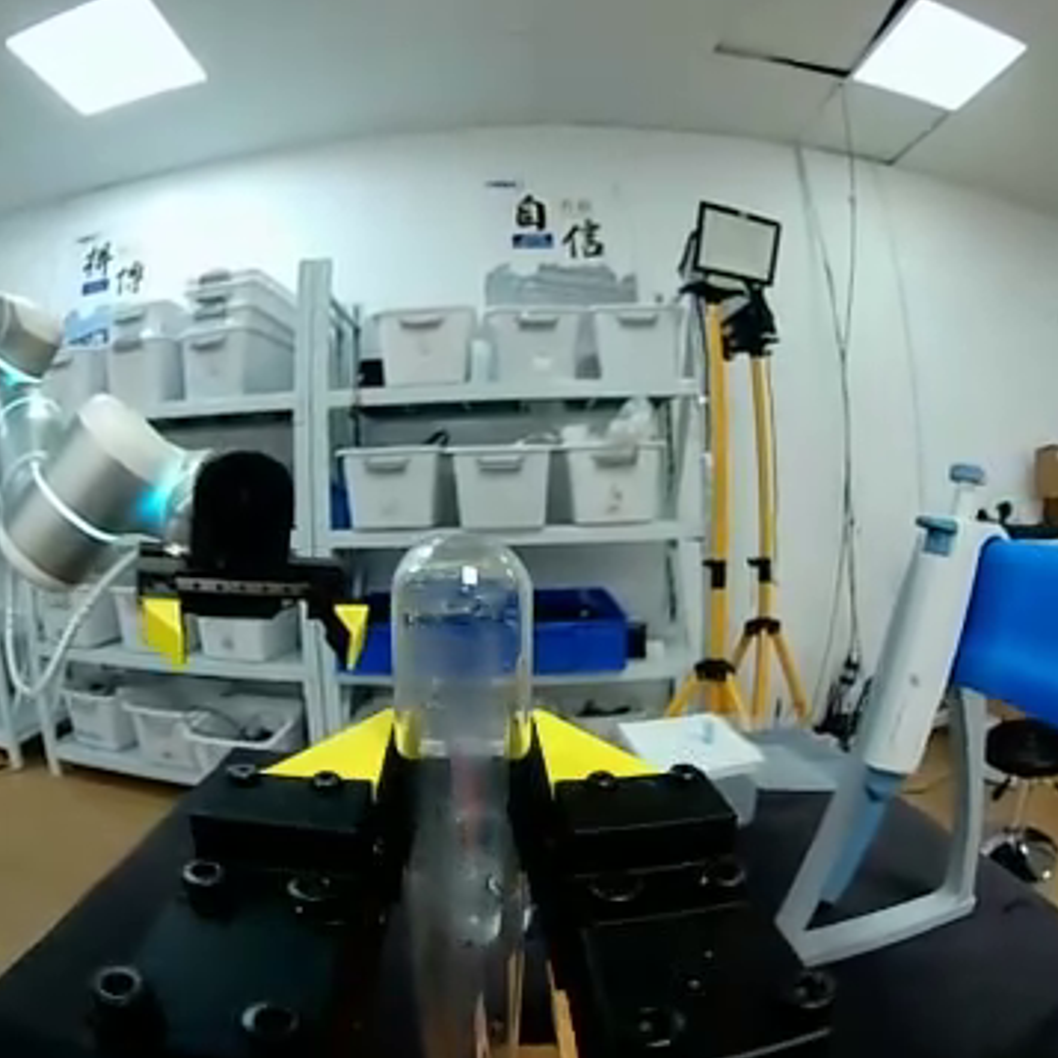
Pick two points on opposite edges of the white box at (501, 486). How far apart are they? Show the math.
Real size ≈ 24.5 cm
Opposite edges: (457, 486), (546, 486)
Size in the image = 546 - 457 = 89 px
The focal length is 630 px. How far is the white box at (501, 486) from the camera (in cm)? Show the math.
Depth = focal length × real size / size in the image = 630 × 24.5 / 89 = 173.4 cm
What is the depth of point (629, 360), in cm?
180.0
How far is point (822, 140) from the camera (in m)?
2.19
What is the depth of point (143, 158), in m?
2.30
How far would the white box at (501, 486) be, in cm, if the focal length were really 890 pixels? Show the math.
Depth = focal length × real size / size in the image = 890 × 24.5 / 89 = 245.0 cm
